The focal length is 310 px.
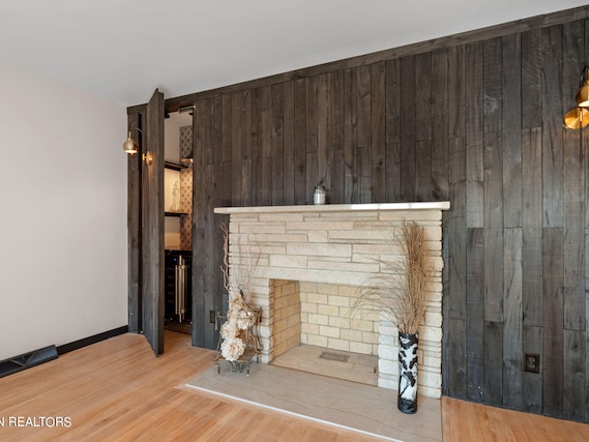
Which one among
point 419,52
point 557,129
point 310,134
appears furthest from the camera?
point 310,134

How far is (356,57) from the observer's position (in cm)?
251

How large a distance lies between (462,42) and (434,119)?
0.56 meters

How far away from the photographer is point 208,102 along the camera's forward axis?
127 inches

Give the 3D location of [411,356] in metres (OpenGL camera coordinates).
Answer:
(0.79, -0.91, -2.04)

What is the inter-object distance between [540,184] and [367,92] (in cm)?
141

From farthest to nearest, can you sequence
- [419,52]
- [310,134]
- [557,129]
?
[310,134], [419,52], [557,129]

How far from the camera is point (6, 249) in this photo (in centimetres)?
274

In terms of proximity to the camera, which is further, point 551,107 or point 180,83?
point 180,83

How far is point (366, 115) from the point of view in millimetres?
2475

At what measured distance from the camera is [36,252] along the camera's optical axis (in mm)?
2937

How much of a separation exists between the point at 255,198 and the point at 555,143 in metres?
2.34

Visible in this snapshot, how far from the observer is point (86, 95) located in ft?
11.0

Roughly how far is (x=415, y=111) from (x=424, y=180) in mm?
539

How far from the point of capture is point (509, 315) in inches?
80.9

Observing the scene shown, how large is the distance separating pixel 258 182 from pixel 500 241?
204 centimetres

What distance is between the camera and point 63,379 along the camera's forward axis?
8.47ft

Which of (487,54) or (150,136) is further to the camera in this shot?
(150,136)

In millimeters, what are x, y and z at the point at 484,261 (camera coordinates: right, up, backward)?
(1351, -286, -2116)

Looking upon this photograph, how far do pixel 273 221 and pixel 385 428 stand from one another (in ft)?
5.59

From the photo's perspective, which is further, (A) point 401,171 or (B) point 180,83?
(B) point 180,83

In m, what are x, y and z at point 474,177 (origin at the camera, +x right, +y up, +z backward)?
(1.29, 0.31, -2.14)

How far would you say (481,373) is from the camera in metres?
2.11
